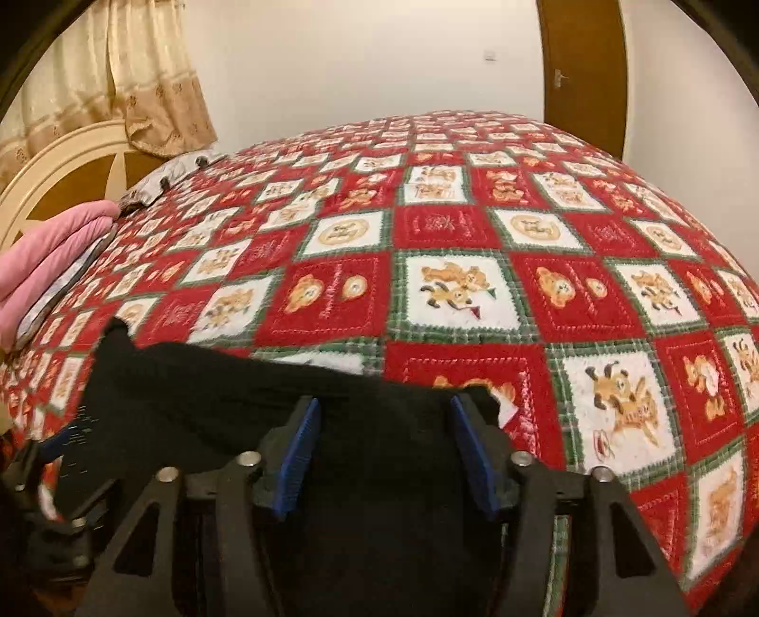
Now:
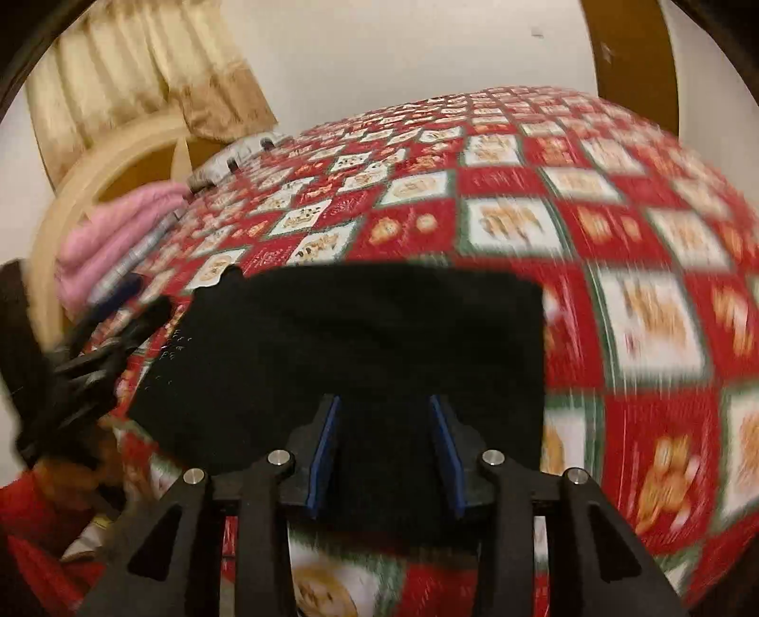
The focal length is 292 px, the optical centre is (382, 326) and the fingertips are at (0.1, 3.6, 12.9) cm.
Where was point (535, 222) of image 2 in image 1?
[486, 286]
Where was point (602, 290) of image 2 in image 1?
[567, 382]
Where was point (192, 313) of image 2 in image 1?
[98, 389]
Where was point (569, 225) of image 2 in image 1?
[526, 288]
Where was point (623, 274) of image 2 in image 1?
[591, 356]
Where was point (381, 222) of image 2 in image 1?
[302, 282]
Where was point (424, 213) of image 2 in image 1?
[353, 274]
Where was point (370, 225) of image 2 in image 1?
[290, 284]
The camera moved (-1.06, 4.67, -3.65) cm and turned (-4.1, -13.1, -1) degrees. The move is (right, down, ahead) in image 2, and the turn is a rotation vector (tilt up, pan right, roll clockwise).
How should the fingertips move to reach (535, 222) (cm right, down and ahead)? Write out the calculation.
Match in image 1: (486, 286)
Lens distortion: too large to triangulate
Estimated depth ≈ 20.7 cm
Right of the camera ≈ 12.7 cm
Down from the camera ≈ -8.6 cm
From the fingertips = (right, down, depth) − fingertips = (12.7, -8.6, 20.7) − (0.1, 3.6, 12.9) = (12.6, -12.2, 7.8) cm
Between the fingers? no
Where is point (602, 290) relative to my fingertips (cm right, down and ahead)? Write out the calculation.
Match in image 1: (567, 382)
Lens distortion: too large to triangulate
Estimated depth ≈ 15.1 cm
Right of the camera ≈ 14.4 cm
Down from the camera ≈ -2.3 cm
From the fingertips = (right, down, depth) − fingertips = (14.4, -2.3, 15.1) − (0.1, 3.6, 12.9) = (14.3, -5.9, 2.2) cm
Between the fingers? no
